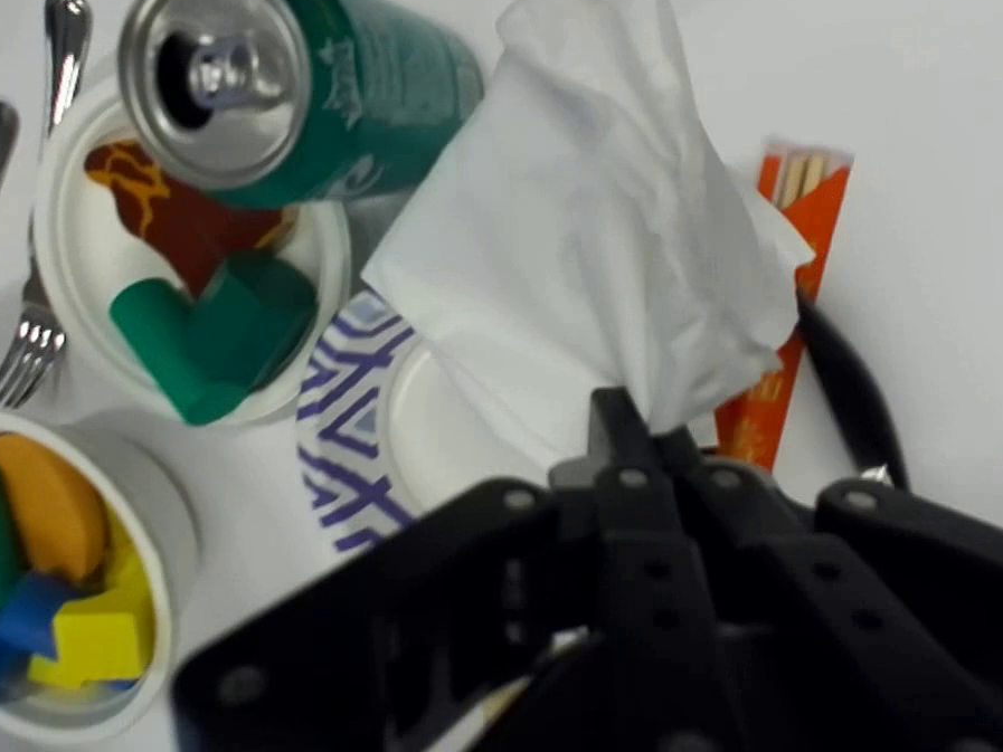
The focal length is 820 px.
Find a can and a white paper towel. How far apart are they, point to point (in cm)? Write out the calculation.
Can: pixel (302, 91), depth: about 18.9 cm
White paper towel: pixel (580, 264), depth: about 16.4 cm
Offset across the image: about 7.4 cm
Depth offset = 18.9 - 16.4 = 2.5 cm
Total distance = sqrt(offset across the image^2 + depth offset^2) = sqrt(7.4^2 + 2.5^2) = 7.8 cm
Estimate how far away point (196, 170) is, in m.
0.203
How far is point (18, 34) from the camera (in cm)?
35.6
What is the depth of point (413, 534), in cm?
11.2
